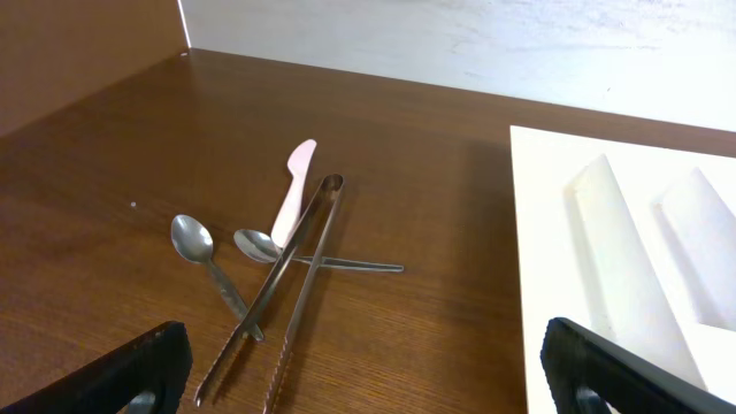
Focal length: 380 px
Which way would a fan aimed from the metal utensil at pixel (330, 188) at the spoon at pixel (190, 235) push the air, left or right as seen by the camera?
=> left
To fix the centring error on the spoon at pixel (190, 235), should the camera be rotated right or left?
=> left
